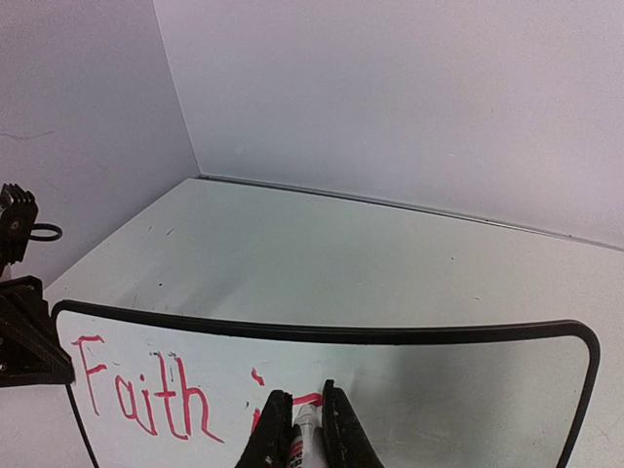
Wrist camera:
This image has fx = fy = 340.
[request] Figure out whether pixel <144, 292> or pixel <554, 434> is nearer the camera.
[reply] pixel <554, 434>
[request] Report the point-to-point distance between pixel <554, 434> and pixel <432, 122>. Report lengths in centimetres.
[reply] 45.8
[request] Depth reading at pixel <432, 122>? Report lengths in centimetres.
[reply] 47.0
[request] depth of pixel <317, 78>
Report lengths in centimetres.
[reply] 52.3
